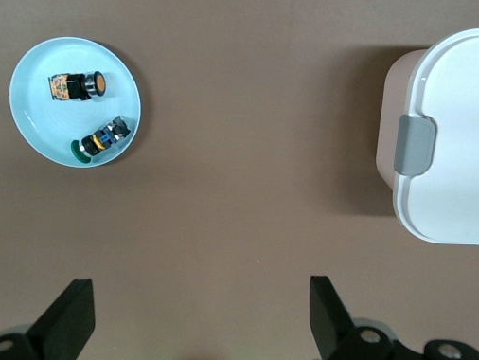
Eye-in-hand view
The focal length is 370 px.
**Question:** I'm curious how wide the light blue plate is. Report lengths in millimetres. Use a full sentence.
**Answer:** The width across the light blue plate works out to 185 mm.

